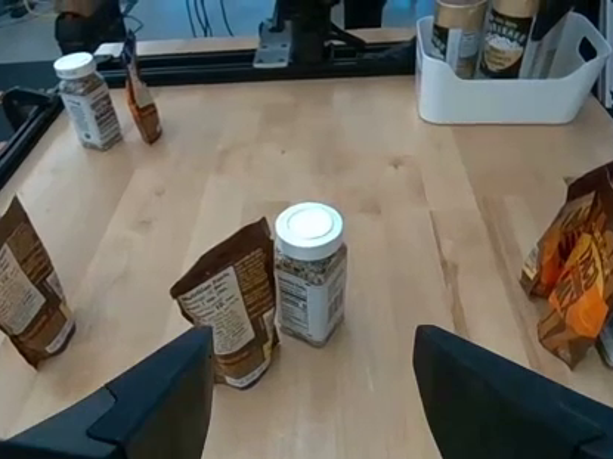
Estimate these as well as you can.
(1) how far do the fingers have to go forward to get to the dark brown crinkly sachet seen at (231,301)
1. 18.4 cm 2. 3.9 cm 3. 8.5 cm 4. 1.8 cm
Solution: 1
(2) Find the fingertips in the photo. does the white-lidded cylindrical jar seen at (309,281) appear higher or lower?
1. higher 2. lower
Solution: 1
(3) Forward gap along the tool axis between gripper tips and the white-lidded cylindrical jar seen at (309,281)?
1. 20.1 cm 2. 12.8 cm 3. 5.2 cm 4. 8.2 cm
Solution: 1
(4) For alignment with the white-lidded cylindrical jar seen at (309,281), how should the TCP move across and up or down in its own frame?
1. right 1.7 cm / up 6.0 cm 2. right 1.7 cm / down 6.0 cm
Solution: 2
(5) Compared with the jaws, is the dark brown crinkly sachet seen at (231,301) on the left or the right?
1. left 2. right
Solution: 1
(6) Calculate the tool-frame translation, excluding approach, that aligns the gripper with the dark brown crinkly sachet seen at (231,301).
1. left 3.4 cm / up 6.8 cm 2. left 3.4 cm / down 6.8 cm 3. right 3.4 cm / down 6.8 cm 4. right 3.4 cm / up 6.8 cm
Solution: 2
